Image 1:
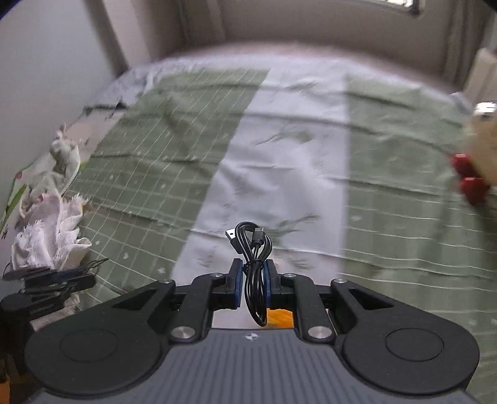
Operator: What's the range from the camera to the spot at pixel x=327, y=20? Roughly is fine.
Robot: I'd estimate 119 centimetres.
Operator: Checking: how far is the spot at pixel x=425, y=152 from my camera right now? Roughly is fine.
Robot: It's roughly 49 centimetres from the lens.
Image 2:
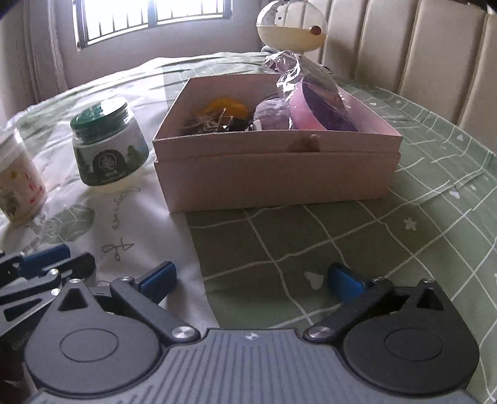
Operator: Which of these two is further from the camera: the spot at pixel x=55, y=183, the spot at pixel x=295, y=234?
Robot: I think the spot at pixel x=55, y=183.
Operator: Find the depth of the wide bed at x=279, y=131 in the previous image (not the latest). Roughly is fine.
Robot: Looks like 58 centimetres.
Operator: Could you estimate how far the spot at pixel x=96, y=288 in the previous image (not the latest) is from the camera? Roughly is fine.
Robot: Around 40 centimetres.
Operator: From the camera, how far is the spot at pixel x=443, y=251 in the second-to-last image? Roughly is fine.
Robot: About 35 centimetres from the camera.
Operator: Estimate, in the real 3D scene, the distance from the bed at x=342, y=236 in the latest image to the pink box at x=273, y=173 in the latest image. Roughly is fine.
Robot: Straight line: 7 centimetres.
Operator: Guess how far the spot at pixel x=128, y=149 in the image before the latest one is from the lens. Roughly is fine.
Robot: The camera is 64 centimetres from the spot at pixel x=128, y=149 in the image before the latest one.
